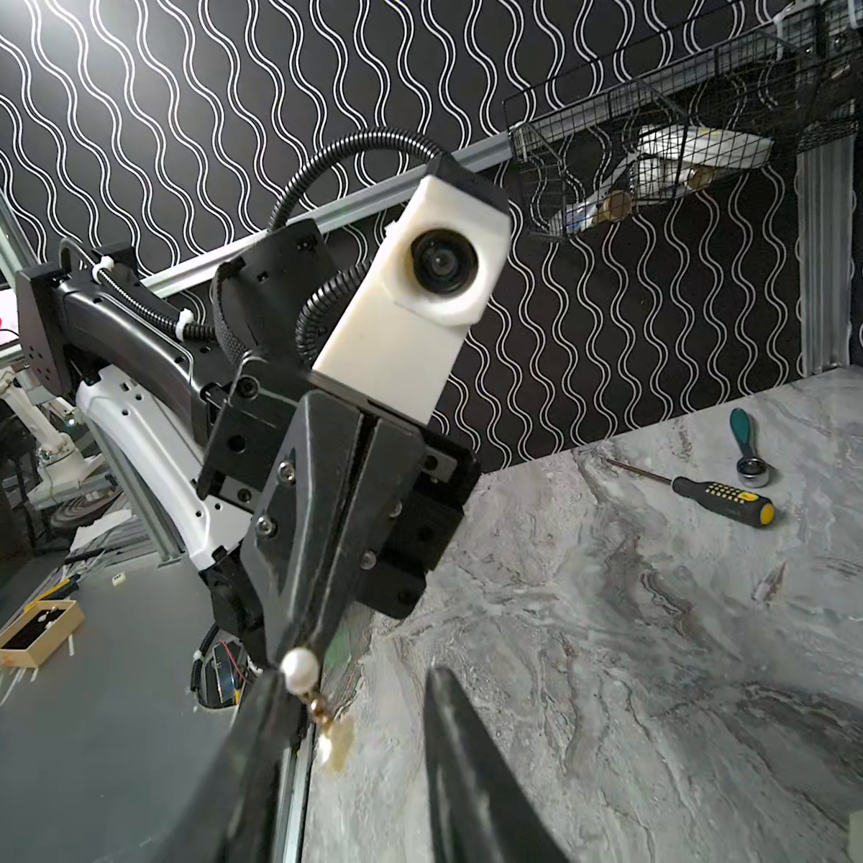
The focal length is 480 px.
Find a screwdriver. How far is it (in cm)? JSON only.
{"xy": [723, 492], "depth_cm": 49.6}
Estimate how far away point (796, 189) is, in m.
0.63
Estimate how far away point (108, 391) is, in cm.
43.3
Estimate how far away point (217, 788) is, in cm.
6.5
